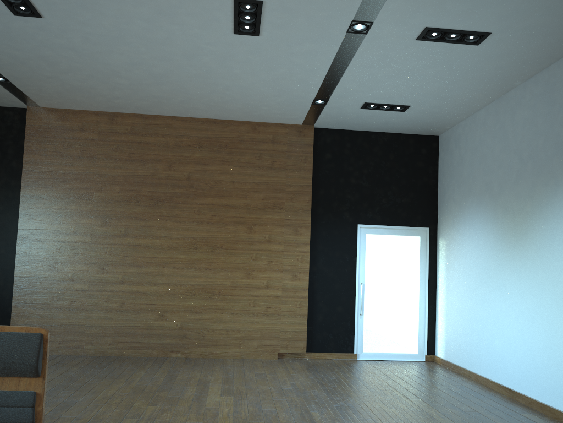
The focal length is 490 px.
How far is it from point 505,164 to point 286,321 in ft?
12.6

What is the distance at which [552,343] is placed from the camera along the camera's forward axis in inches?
199

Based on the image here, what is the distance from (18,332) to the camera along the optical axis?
6.75ft

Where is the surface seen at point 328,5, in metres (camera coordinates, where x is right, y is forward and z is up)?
(0.41, 4.26, 2.00)

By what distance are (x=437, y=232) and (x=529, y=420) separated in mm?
3693

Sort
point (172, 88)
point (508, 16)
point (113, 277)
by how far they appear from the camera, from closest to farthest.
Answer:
point (508, 16) → point (172, 88) → point (113, 277)

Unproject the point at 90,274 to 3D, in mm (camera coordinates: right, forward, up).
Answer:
(-2876, 7353, -602)

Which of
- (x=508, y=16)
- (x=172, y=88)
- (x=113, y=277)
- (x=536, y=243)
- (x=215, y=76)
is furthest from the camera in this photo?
(x=113, y=277)

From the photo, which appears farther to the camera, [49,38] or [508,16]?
[49,38]

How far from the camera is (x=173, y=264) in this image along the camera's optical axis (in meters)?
7.48

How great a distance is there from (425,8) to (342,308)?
4754mm

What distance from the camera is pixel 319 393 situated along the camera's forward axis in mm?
5569

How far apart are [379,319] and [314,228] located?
1.81m

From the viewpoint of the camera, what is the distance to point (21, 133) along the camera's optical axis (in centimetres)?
749

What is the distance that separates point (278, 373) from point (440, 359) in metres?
2.75

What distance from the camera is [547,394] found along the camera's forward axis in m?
5.08

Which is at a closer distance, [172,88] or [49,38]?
[49,38]

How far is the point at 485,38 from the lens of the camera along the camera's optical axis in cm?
473

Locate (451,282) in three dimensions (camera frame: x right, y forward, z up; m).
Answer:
(2.60, 7.45, -0.74)

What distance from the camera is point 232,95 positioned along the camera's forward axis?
21.7 feet

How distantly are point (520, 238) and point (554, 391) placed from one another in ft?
5.63

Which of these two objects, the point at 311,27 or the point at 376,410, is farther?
the point at 376,410

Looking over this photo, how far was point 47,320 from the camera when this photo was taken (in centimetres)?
725
